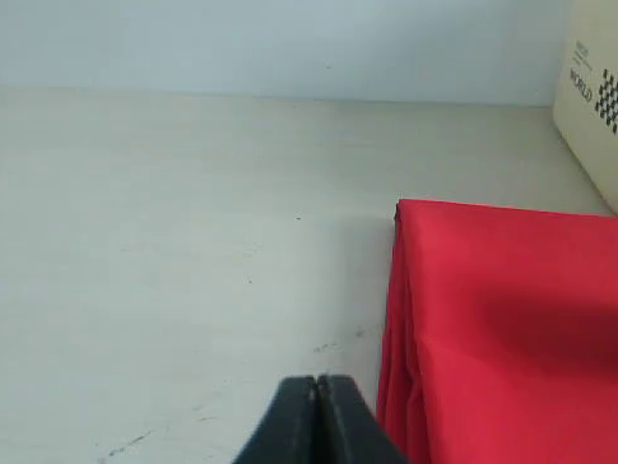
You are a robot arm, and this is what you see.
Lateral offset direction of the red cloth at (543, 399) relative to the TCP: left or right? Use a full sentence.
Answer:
To grasp the red cloth at (543, 399), the jaws have to slide right.
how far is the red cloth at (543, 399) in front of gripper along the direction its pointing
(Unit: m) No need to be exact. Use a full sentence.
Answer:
In the gripper's forward direction, the gap from the tips to the red cloth at (543, 399) measures 0.17 meters.
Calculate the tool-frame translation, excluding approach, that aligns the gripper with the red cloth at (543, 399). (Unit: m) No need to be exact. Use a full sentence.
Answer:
The alignment correction needed for the red cloth at (543, 399) in the end effector's frame is 0.12 meters right and 0.11 meters down.
